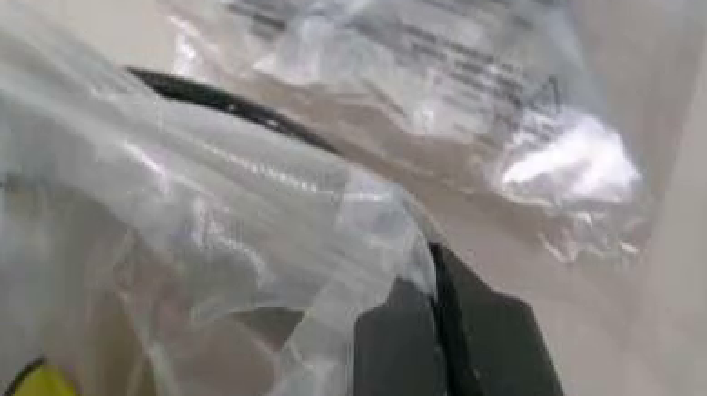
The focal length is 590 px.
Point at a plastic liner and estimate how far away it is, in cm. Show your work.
Pixel: (489, 19)
Opposite edges: (177, 50), (697, 50)
Apparent span = 697 - 177 = 520 px
Actual span ≈ 31.8 cm
Distance from the camera = focal length · actual span / apparent span = 590 · 31.8 / 520 = 36.1 cm
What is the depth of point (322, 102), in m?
0.380
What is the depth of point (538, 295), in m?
0.443
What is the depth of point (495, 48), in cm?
35.0
